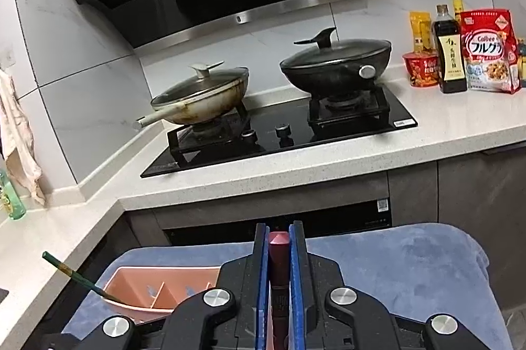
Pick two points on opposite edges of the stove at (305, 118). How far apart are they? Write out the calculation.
Actual size ~ 70.2 cm
Edges: (169, 145), (399, 101)
Size in the image = sqrt((399 - 169)**2 + (145 - 101)**2) = 234 px
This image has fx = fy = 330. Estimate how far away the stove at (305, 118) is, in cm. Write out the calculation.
Distance = focal length * actual size / size in the image = 330 * 70.2 / 234 = 99.0 cm
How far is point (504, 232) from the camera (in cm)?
72.3
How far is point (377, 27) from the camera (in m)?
1.082
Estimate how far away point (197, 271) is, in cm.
33.7
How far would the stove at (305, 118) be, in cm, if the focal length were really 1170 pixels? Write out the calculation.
Distance = focal length * actual size / size in the image = 1170 * 70.2 / 234 = 351.0 cm
